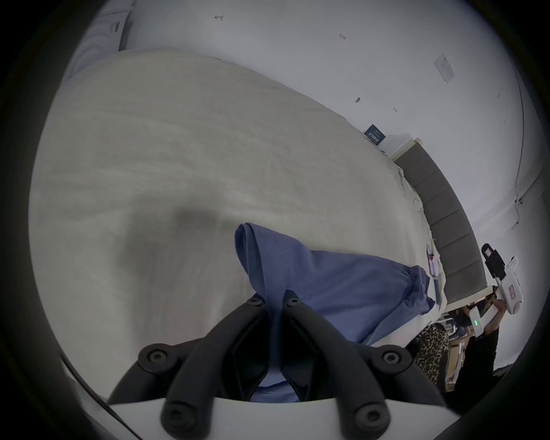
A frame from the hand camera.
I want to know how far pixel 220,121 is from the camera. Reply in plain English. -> The depth is 25.3cm.
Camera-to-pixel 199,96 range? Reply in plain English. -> 26.4cm or so.
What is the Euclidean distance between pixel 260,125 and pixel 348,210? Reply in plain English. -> Roughly 25.7cm in a straight line.
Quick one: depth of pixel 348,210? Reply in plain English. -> It's about 31.8cm away.
